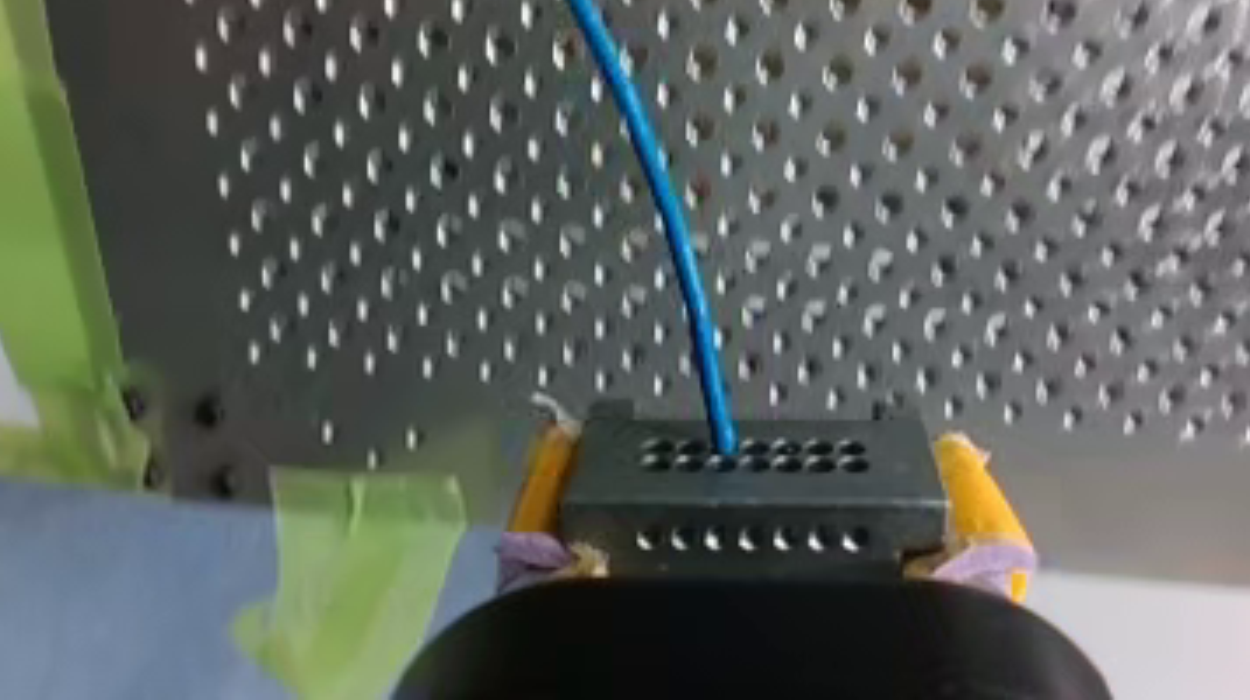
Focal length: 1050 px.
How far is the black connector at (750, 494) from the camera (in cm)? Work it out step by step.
Physical span ≈ 4.0 cm
Endpoints: (566, 485), (947, 504)
Span in the image = √((947 − 566)² + (504 − 485)²) = 381 px
Depth = focal length × physical span ÷ span in the image = 1050 × 4.0 ÷ 381 = 11.0 cm
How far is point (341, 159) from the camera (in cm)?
33.0
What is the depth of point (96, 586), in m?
0.49
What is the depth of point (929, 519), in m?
0.11
